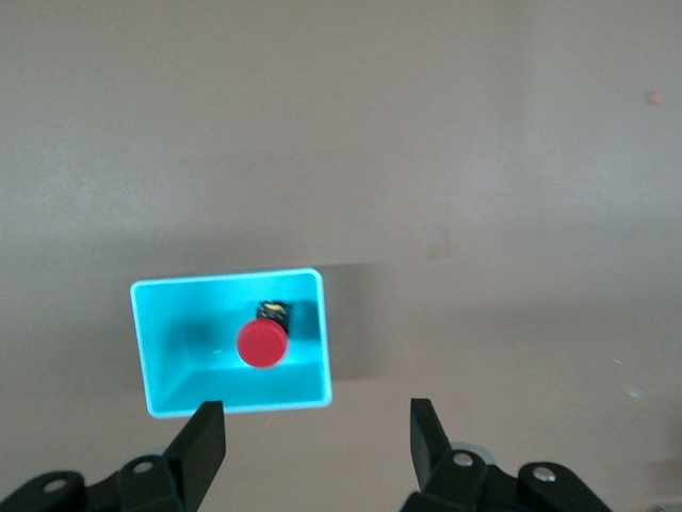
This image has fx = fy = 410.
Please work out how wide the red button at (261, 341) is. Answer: 1.4 inches
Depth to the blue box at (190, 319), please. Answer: 14.9 inches
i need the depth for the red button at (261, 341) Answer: 12.1 inches
